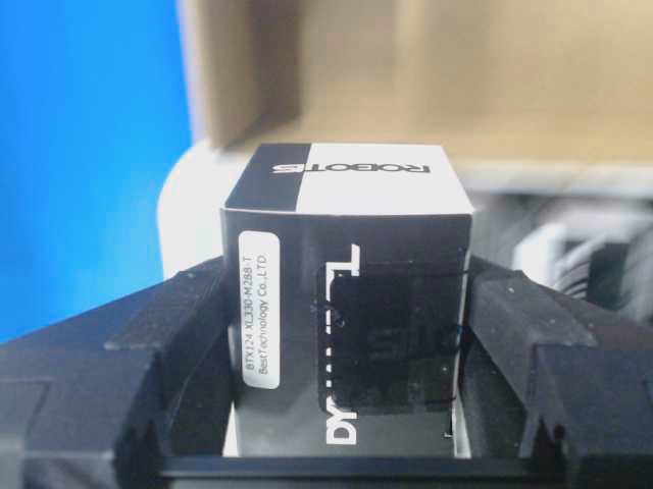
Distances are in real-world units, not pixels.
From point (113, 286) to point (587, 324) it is 30 cm.
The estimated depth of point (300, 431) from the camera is 14 cm.
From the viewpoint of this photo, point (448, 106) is 30 cm away.
